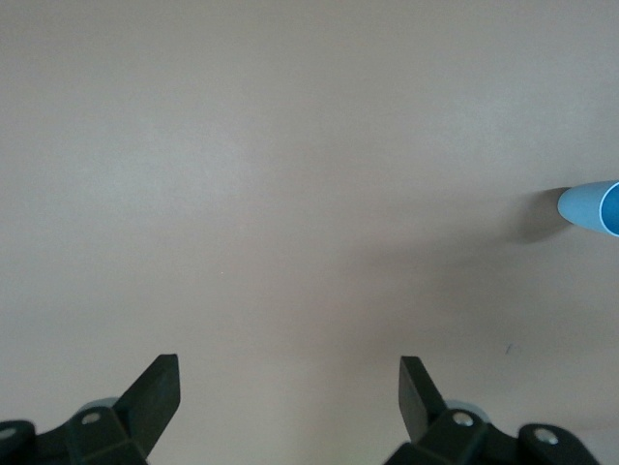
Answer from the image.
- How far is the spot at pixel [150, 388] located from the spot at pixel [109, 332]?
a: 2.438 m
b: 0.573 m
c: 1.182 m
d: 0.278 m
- b: 0.573 m
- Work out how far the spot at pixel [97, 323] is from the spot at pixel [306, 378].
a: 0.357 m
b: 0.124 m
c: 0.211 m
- a: 0.357 m
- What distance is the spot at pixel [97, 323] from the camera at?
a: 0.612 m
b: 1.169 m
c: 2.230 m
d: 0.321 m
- a: 0.612 m
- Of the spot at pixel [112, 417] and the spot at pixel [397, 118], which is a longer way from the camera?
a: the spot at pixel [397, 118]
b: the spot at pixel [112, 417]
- a: the spot at pixel [397, 118]
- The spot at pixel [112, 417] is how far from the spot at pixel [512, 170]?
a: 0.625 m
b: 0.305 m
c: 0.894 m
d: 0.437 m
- a: 0.625 m
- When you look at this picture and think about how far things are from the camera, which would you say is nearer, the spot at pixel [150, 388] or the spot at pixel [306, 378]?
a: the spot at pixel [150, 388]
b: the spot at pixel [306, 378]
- a: the spot at pixel [150, 388]
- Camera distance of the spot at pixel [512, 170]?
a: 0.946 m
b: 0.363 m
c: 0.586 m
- c: 0.586 m
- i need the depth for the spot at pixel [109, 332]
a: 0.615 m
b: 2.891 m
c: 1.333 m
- a: 0.615 m
